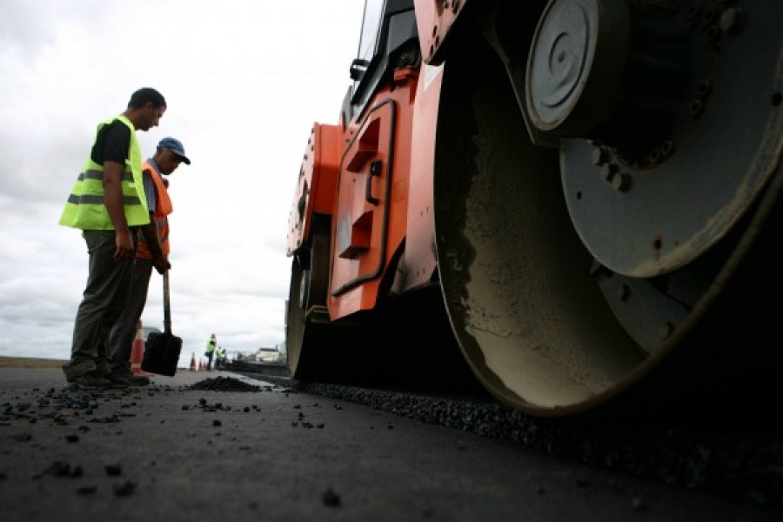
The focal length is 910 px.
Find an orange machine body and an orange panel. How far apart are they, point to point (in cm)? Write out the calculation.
Orange machine body: at (373, 194), depth: about 445.7 cm
Orange panel: at (371, 199), depth: about 441.2 cm
Offset in the image plane: about 3.0 cm
Depth offset = 445.7 - 441.2 = 4.5 cm
Straight-line distance = sqrt(offset in the image plane^2 + depth offset^2) = sqrt(3.0^2 + 4.5^2) = 5.4 cm
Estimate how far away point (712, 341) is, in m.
2.57
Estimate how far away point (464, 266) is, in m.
3.38
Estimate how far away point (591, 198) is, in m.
3.18
